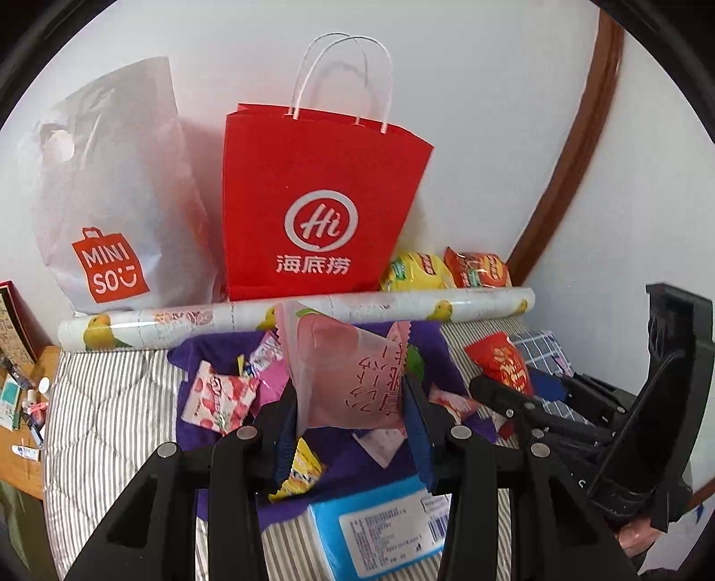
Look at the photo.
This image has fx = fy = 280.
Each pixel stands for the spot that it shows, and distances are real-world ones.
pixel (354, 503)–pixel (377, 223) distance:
304mm.
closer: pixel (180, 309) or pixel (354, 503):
Pixel (354, 503).
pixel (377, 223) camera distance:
326mm.
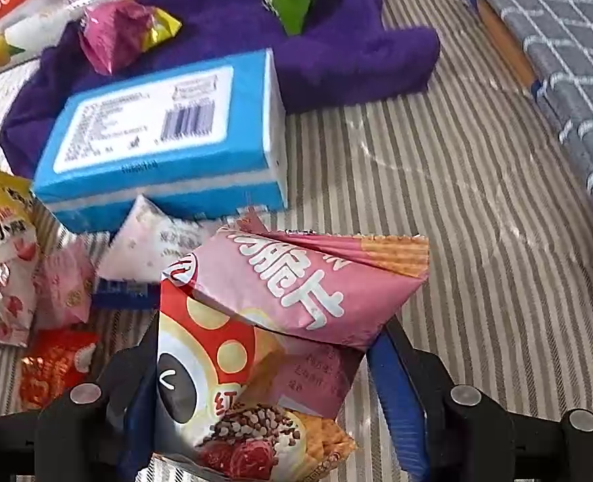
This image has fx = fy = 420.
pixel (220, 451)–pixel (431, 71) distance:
273mm.
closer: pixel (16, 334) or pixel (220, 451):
Pixel (220, 451).
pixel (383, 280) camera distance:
87mm.
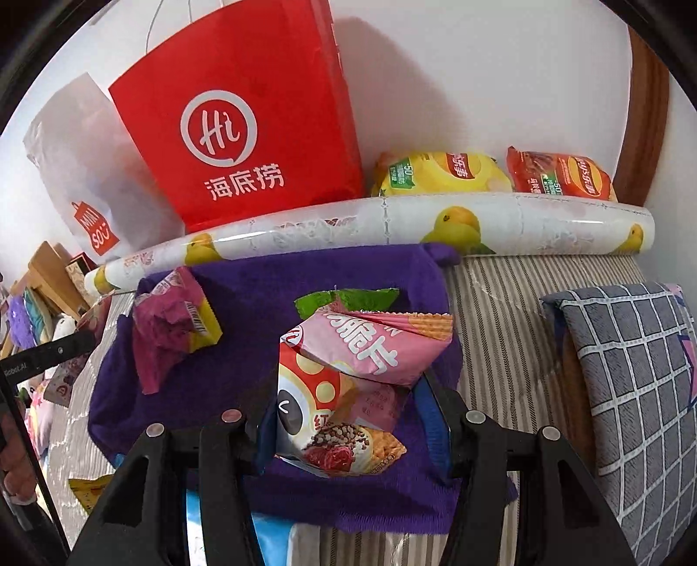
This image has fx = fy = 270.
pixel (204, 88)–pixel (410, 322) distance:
248mm.
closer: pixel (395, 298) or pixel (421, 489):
Pixel (421, 489).
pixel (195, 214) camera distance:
276mm.
